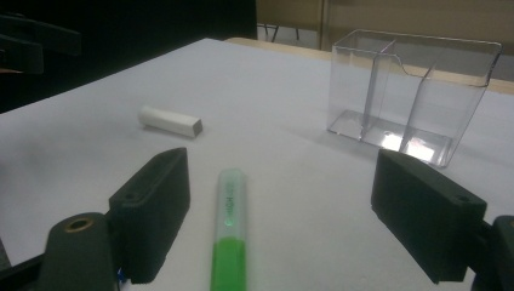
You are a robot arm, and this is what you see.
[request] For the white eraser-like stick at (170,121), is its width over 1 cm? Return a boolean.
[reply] true
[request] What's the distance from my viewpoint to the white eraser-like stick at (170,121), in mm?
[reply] 330 mm
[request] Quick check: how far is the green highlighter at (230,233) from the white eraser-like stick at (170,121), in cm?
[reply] 18.3 cm
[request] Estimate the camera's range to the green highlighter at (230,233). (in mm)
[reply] 202 mm
